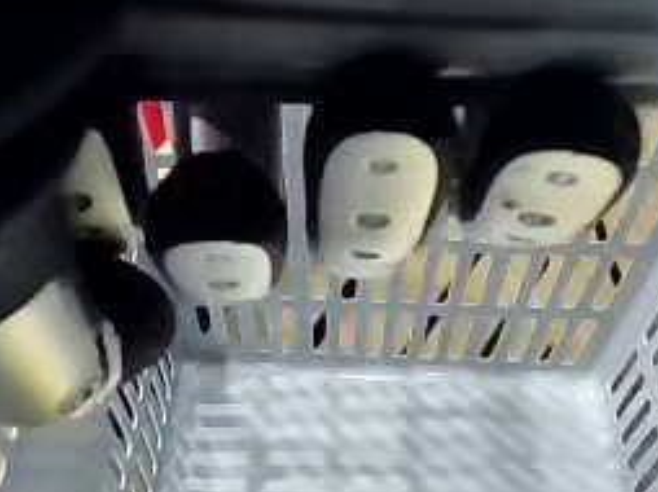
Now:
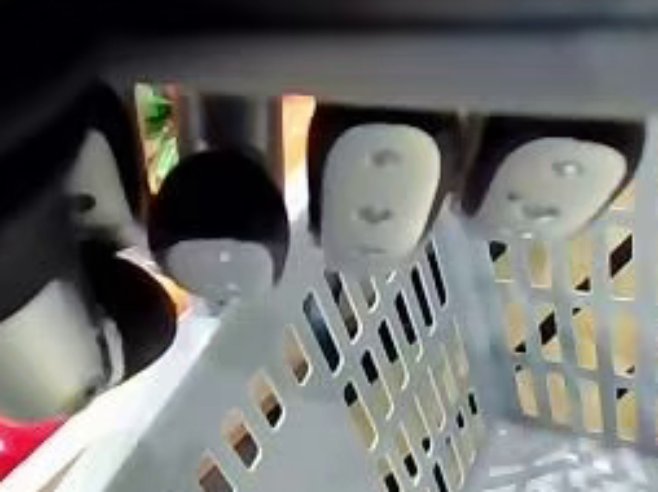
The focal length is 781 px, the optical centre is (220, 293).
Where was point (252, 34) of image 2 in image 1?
on the gripper
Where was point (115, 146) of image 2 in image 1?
on the gripper
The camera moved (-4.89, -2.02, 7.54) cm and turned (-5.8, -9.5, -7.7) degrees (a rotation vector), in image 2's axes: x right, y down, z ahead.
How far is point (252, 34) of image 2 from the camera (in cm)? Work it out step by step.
Match in image 1: it moves with the camera, so can't triangulate
Depth ≈ 6.1 cm
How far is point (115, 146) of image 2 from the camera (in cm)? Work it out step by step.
Match in image 1: it moves with the camera, so can't triangulate
Depth ≈ 8.4 cm
